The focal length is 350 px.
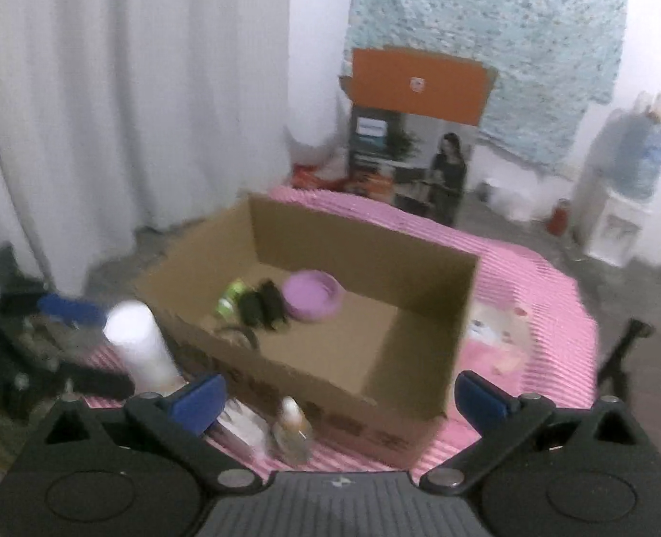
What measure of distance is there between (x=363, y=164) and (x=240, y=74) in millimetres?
695

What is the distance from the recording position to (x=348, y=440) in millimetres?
289

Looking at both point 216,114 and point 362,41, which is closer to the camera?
point 216,114

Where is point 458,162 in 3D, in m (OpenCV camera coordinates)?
(0.427, -0.363, 1.116)

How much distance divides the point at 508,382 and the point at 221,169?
1327 mm

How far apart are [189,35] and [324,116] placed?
2.610 feet

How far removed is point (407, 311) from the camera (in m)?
0.45

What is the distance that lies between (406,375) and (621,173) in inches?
61.88

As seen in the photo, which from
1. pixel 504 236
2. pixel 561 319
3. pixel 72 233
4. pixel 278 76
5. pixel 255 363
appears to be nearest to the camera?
pixel 255 363

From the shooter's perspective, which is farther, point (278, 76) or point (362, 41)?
point (362, 41)

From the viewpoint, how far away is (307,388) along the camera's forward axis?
0.26 m

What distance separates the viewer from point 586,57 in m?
1.10

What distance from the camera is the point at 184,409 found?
8.8 cm

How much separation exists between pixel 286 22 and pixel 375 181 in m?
0.73

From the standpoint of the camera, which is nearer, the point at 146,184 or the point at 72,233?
the point at 72,233

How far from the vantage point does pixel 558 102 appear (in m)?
1.30

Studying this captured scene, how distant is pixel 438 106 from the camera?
1.02 metres

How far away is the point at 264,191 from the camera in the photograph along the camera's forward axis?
1.66m

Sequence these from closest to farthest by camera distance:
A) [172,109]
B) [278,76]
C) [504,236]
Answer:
[172,109] < [278,76] < [504,236]

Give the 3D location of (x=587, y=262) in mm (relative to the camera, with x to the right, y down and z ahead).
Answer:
(1201, -44, 1359)

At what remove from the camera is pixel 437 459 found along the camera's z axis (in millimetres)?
303

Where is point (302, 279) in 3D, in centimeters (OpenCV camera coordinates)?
(-3.7, 1.4, 46.9)

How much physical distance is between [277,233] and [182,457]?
0.43 m
